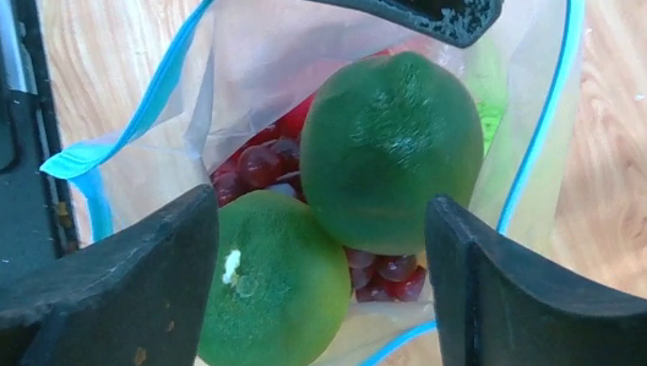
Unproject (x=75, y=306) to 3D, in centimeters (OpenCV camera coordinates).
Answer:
(-3.4, 1.7, 7.6)

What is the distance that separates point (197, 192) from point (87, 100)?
0.24m

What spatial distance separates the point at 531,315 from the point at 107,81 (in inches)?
13.51

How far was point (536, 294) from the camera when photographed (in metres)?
0.07

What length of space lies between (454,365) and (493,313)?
3.6cm

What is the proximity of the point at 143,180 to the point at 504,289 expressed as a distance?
29.5 centimetres

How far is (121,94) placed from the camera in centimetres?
35.0

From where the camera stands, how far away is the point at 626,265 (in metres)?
0.36

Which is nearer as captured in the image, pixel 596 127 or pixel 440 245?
pixel 440 245

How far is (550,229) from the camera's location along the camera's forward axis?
0.35 meters

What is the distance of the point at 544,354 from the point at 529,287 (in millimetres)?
20

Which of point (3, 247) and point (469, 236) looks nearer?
point (469, 236)

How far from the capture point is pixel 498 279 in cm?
8.3

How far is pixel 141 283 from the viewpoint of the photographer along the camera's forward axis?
98mm

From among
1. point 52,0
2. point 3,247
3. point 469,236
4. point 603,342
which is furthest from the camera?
point 52,0

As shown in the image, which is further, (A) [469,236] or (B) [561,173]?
(B) [561,173]

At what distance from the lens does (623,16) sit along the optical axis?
40.7 centimetres

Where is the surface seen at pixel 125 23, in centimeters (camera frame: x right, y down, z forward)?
(-13.8, -11.1, 36.2)

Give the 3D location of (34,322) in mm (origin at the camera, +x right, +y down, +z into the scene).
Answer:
(-35, 17, 67)

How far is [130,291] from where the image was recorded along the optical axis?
93 millimetres

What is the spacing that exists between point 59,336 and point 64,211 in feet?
0.94

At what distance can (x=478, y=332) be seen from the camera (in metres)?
0.09

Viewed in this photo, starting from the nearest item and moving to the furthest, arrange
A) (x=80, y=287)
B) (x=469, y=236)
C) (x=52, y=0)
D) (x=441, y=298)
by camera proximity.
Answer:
(x=80, y=287) → (x=469, y=236) → (x=441, y=298) → (x=52, y=0)
